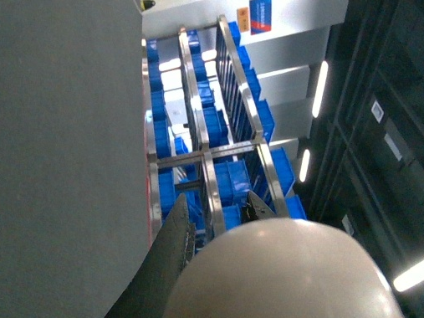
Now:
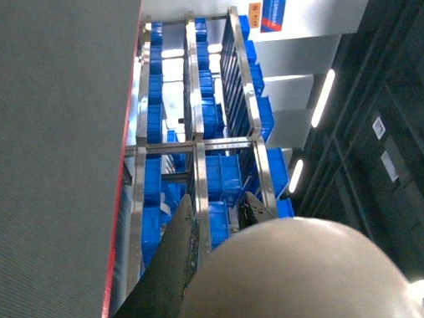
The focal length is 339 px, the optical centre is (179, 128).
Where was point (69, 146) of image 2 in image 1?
[120, 225]
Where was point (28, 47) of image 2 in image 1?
[92, 176]
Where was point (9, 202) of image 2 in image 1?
[101, 280]
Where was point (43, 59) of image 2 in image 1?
[100, 177]
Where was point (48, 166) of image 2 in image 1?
[113, 246]
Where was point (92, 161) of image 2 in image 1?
[133, 226]
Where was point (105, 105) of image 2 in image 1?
[133, 177]
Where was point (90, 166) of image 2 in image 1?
[133, 231]
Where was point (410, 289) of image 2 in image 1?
on the gripper
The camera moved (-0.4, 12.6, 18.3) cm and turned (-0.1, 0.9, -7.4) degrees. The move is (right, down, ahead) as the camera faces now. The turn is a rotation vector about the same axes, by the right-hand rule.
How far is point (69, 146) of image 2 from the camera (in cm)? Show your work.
In image 1: (120, 225)
Lens distortion: small
Corrected for the turn = (120, 225) rotated by (0.1, -0.9, 7.4) degrees = (103, 216)
Shift in y = 216 - 146 = 70 px
Pixels from centre = 216 - 128 = 88 px
Depth = (focal length × move down - pixels from centre × move ahead) / shift = (339 × 12.6 - 88 × 18.3) / 70 = (4271.4 - 1610.4) / 70 = 2661 / 70 = 38.0 cm
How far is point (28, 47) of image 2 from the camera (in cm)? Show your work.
In image 1: (92, 176)
Lens distortion: small
Corrected for the turn = (92, 176) rotated by (0.1, -0.9, 7.4) degrees = (81, 164)
Shift in y = 164 - 47 = 117 px
Pixels from centre = 164 - 128 = 36 px
Depth = (focal length × move down - pixels from centre × move ahead) / shift = (339 × 12.6 - 36 × 18.3) / 117 = (4271.4 - 658.8) / 117 = 3612.6 / 117 = 30.9 cm
